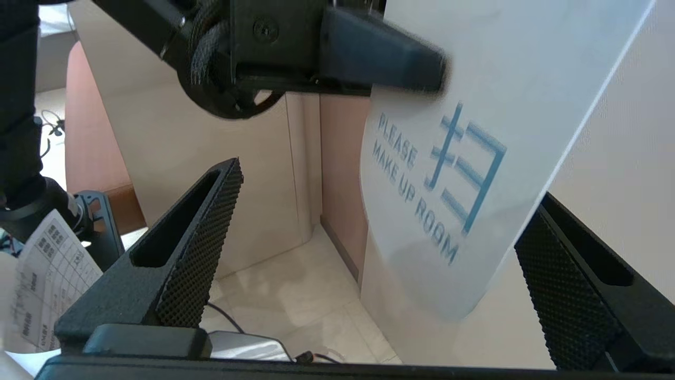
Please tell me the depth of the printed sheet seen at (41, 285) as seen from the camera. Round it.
0.25 m
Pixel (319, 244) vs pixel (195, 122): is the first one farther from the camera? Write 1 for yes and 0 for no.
1
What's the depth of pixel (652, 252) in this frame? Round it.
0.28 m
